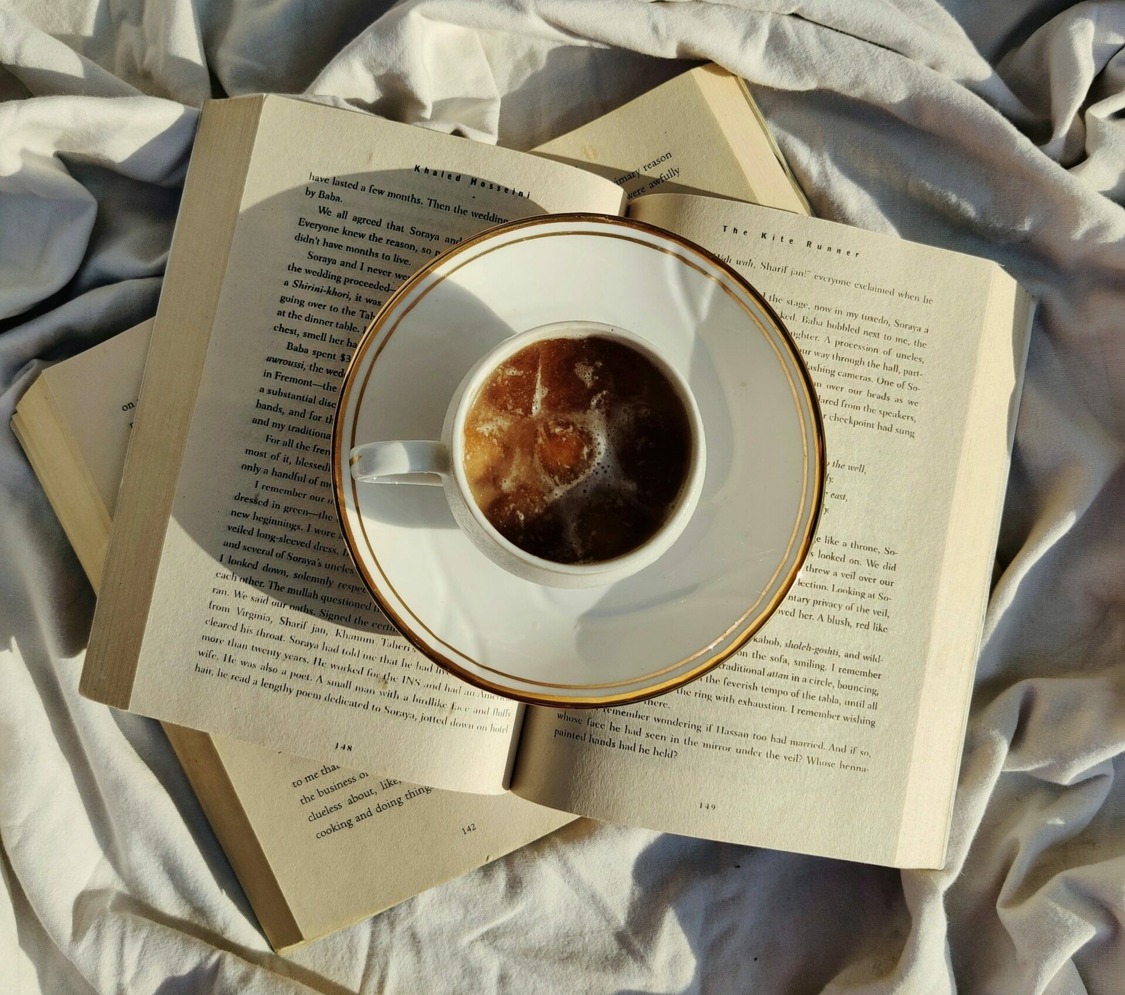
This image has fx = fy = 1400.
Q: Checking: how far is the white saucer from my camera right now, in inches? Return JSON.
A: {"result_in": 17}
Q: Checking: how far is the book page at 270,452 from my camera right now, in inches? Return JSON.
A: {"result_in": 18}
Q: Checking: how far is the open book at 683,752 from my camera right now, in inches? Return JSON.
A: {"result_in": 18}
